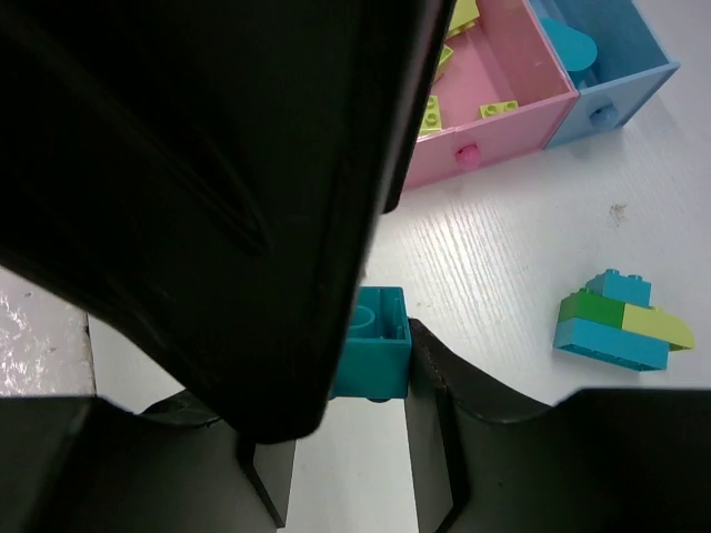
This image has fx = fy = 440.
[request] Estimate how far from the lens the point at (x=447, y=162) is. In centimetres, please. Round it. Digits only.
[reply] 34
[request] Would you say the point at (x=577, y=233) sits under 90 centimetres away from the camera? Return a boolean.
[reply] True
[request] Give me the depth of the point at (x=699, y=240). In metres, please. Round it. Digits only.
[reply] 0.34
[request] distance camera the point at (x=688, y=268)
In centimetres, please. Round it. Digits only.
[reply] 33
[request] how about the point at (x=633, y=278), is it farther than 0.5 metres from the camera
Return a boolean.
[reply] False
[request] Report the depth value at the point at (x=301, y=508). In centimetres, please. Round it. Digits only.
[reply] 31
